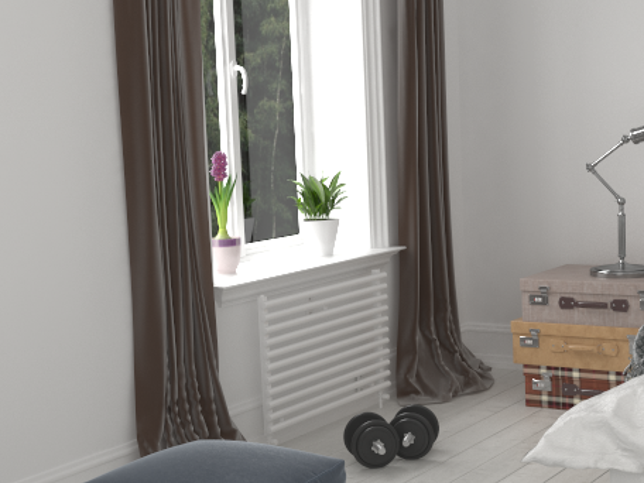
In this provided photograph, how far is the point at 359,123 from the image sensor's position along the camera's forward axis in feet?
18.1

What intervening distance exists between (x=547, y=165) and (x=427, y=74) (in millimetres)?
761

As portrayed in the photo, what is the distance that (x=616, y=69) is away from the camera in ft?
18.7

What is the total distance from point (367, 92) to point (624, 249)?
129 centimetres

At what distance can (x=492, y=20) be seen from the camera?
601 cm

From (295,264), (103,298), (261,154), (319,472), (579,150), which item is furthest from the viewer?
(579,150)

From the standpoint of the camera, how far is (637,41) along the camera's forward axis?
563cm

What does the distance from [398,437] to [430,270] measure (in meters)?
1.24

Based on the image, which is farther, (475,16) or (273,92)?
(475,16)

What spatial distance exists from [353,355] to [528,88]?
1.58 metres

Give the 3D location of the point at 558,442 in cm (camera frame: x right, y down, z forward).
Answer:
(65, 55, 343)

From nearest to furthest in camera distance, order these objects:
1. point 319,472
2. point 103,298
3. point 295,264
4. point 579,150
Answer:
point 319,472, point 103,298, point 295,264, point 579,150

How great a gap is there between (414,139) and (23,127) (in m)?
2.19

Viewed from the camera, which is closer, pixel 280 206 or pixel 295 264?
pixel 295 264

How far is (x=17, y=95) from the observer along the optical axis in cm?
376

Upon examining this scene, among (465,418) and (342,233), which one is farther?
(342,233)

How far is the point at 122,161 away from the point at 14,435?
97 cm

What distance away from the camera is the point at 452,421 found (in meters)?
5.13

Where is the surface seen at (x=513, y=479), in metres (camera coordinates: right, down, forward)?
(0.66, 0.82, 4.29)

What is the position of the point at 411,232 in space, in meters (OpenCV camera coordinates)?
(0.40, -0.04, 5.56)

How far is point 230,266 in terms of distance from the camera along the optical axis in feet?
15.9

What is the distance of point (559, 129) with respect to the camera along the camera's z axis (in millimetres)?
5876

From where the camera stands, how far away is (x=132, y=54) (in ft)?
13.4
